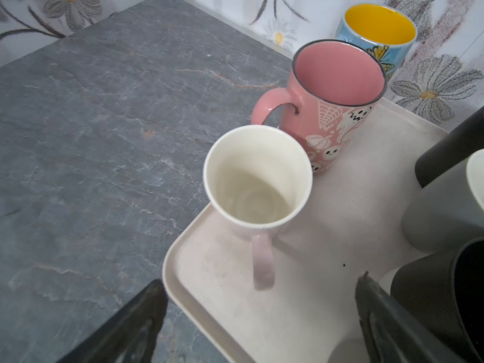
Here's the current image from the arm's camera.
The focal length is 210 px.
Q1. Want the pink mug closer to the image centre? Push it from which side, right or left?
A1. right

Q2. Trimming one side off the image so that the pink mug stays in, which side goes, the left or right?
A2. left

